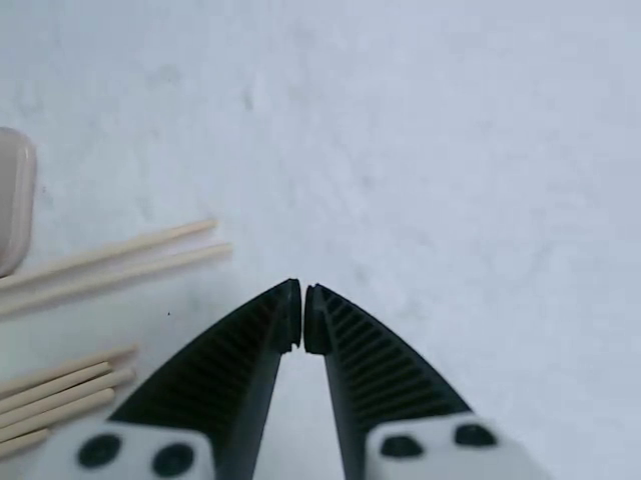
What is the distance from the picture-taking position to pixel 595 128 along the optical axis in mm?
201

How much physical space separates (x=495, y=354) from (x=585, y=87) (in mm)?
126

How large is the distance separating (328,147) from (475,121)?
6.7cm

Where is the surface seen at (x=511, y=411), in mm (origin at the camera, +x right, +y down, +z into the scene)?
(78, 71, 182)

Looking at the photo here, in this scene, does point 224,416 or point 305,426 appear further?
point 305,426

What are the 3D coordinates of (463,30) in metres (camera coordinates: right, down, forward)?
(0.069, -0.094, 0.212)

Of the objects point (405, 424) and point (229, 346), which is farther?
point (229, 346)

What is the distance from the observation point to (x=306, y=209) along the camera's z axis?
20.1cm

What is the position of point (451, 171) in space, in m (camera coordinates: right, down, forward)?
(0.060, -0.027, 0.201)

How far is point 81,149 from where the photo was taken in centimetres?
21.1

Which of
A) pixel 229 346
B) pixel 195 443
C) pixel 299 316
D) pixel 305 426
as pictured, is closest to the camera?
pixel 195 443

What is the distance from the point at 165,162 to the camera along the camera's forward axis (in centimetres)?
20.8

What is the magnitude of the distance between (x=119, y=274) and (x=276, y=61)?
12.0 cm

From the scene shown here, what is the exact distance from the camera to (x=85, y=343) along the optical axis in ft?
0.639

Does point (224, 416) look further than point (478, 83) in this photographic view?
No

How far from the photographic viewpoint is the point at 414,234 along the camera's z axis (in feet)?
0.645

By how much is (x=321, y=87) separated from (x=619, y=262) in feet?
0.489

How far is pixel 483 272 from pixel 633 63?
0.393 ft

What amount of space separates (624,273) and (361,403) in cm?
15.7

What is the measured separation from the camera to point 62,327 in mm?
196

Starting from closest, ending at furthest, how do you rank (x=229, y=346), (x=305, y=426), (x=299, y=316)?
(x=229, y=346) < (x=299, y=316) < (x=305, y=426)

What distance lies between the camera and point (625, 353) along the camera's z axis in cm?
18.4

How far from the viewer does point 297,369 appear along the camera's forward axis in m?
0.189
